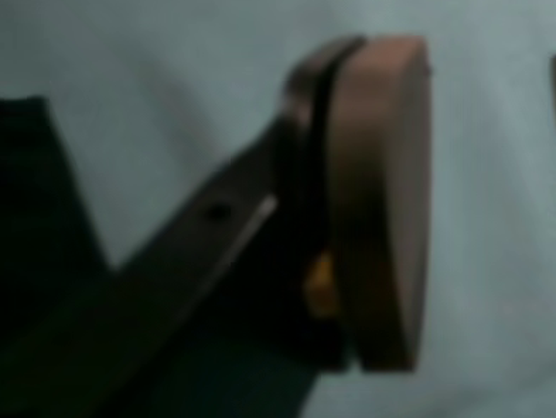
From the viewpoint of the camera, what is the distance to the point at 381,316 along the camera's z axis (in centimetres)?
9.4

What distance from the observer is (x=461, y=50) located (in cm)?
32.1

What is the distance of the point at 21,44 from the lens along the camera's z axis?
31.1cm

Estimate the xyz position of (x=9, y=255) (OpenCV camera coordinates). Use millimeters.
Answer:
(-83, 14, 292)

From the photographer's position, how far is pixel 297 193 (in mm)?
89

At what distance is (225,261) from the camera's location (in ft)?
0.26

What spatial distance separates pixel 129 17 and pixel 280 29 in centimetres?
5.5

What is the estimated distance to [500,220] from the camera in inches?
11.96

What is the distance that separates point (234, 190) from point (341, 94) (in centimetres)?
1.6

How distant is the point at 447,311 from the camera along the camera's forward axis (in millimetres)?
294

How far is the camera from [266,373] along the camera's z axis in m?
0.09

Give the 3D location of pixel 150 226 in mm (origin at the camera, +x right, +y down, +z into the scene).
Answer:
(-41, 5, 296)

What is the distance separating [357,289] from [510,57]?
0.844 feet

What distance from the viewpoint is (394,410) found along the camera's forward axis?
28.6 cm

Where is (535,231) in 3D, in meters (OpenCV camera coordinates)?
(0.103, 0.010, 0.303)
